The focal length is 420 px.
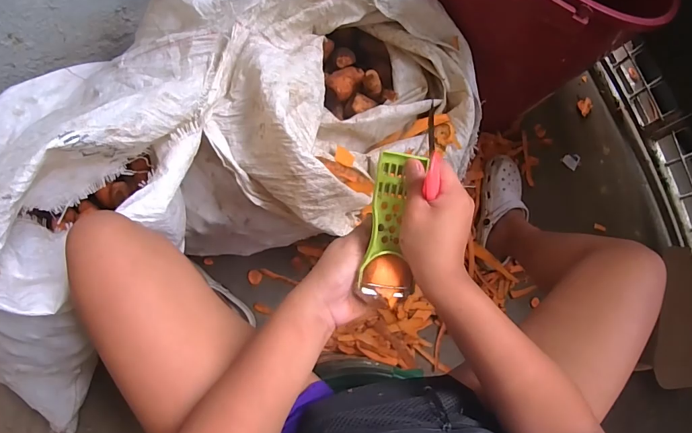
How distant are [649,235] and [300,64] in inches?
39.94

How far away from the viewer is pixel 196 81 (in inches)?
20.21

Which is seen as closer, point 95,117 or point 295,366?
point 295,366

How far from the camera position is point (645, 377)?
2.668 ft

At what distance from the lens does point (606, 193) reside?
3.025 feet

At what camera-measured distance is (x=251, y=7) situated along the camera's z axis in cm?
52.9

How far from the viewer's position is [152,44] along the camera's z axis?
522mm

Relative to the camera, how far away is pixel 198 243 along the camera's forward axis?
2.273 feet

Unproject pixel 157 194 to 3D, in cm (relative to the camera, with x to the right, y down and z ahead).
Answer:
(-23.1, -3.0, 47.1)

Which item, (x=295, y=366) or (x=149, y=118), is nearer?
(x=295, y=366)

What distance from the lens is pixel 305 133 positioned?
527mm

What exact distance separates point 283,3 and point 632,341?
2.102ft

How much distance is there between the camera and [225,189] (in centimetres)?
61.7

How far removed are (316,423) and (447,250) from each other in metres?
0.190

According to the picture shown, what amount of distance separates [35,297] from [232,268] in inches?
16.86

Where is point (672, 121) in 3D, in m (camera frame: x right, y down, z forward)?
(0.829, -0.265, 0.806)

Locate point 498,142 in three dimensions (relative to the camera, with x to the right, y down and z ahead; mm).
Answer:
(344, -174, 894)

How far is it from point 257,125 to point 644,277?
51.4cm

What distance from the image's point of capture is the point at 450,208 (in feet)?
1.084

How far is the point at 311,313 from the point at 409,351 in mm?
511
